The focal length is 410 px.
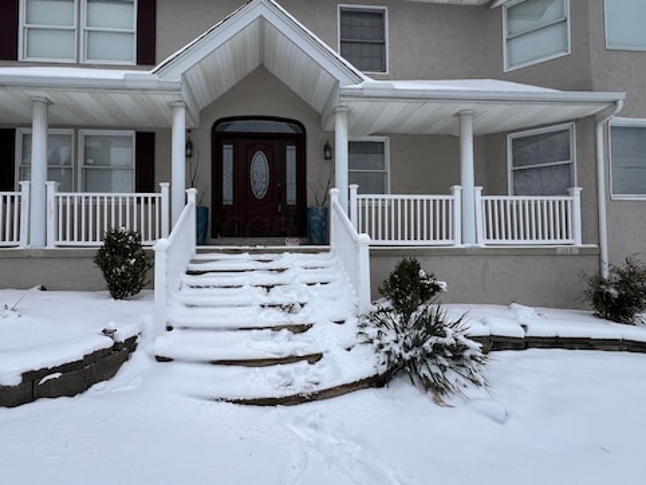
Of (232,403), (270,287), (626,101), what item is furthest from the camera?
(626,101)

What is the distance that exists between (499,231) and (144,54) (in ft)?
24.5

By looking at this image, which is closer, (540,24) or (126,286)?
(126,286)

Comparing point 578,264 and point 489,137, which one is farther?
point 489,137

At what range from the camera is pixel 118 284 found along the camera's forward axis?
5.53 meters

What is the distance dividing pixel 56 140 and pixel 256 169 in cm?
390

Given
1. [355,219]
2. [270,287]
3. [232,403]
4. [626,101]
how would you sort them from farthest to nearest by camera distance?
[626,101]
[355,219]
[270,287]
[232,403]

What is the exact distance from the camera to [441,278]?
683cm

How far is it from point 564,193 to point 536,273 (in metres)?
1.82

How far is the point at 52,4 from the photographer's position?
7455 millimetres

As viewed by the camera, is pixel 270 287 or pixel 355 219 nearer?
pixel 270 287

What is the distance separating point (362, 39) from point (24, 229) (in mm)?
7338

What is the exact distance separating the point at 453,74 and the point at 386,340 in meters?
6.97

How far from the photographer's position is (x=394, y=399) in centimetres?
371

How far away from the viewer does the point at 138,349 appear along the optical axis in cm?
419

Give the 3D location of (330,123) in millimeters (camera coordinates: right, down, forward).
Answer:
(121, -2187, 7561)

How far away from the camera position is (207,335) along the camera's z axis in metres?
4.29

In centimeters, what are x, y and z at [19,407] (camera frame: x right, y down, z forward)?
(-236, 129, 303)

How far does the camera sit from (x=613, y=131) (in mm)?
7755

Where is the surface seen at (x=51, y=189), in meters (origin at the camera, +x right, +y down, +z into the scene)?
(-4.27, -0.83, 6.08)

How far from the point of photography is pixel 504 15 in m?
8.74

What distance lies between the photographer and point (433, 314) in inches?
189

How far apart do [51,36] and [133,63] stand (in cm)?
164
